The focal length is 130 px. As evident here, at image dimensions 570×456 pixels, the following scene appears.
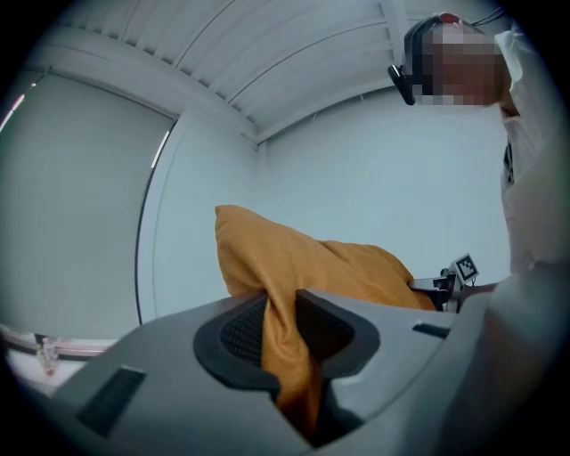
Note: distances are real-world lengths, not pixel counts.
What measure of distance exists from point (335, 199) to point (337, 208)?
9.1cm

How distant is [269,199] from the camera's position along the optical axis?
1492 millimetres

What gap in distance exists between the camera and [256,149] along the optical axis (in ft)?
5.566

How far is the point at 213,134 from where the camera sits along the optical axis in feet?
3.767

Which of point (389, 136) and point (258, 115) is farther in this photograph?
point (258, 115)

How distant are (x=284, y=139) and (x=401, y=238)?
1678 mm

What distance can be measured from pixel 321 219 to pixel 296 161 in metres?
0.736

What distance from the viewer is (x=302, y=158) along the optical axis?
1381 millimetres

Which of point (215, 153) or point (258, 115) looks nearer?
point (215, 153)

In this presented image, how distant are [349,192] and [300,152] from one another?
0.745 m

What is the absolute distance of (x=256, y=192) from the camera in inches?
61.17

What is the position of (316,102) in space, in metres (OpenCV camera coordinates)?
(0.364, -1.327, 1.152)

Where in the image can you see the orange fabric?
(287, 347)

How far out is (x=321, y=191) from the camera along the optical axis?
1198 millimetres

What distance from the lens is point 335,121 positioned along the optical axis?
48.52 inches

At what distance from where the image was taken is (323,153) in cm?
125.0

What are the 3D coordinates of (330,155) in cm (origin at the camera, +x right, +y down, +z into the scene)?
(46.8, -68.1, 120.3)
